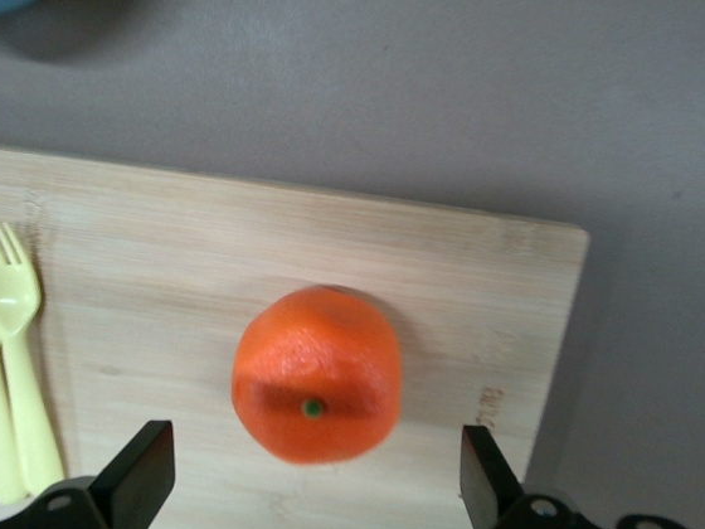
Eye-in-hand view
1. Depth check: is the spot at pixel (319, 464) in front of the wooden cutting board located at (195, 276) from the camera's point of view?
Yes
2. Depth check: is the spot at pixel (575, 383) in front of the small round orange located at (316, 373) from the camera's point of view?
No
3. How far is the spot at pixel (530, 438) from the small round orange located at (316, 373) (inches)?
They're about 5.2 inches apart.
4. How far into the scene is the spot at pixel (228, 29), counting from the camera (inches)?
It's 8.6 inches away.
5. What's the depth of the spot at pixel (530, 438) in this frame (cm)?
The depth is 24.8 centimetres.
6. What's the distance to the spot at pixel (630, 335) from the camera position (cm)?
Roughly 24.5 centimetres.
